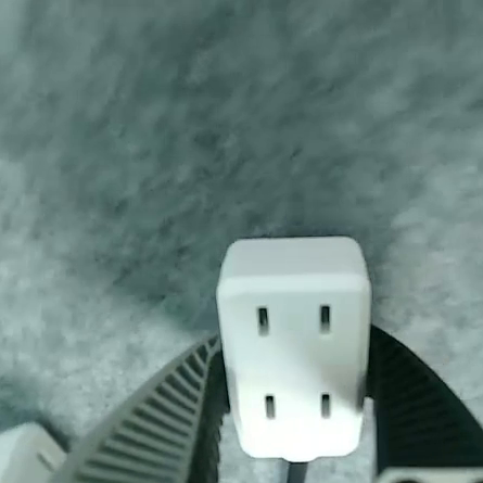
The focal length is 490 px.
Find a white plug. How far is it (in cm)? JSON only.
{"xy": [293, 295], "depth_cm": 9.7}
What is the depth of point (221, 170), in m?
0.11
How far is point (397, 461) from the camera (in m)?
0.08
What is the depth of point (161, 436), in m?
0.09
